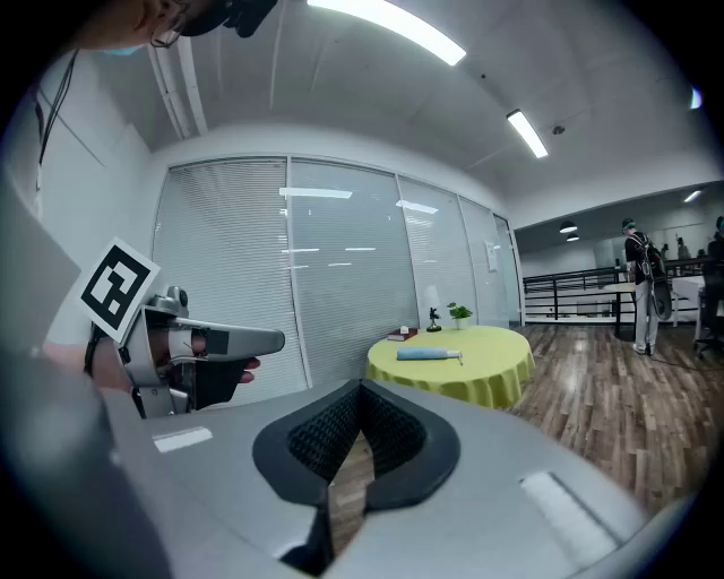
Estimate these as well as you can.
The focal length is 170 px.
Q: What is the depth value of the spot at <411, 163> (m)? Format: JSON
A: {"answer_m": 1.807}
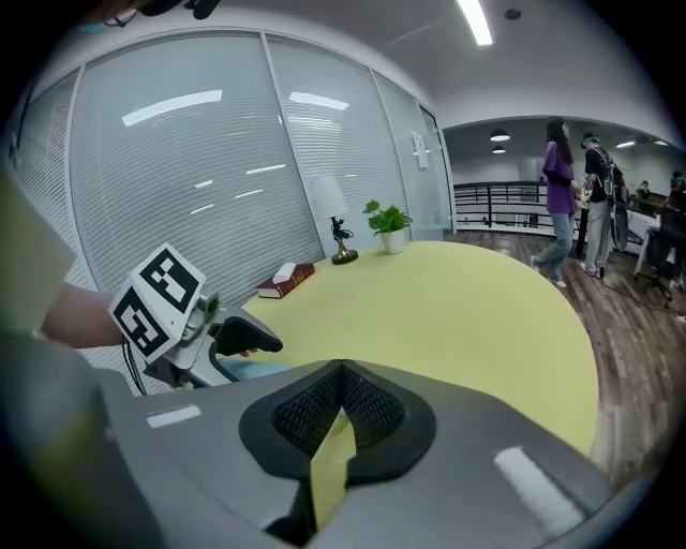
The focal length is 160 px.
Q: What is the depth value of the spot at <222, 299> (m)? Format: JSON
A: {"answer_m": 0.635}
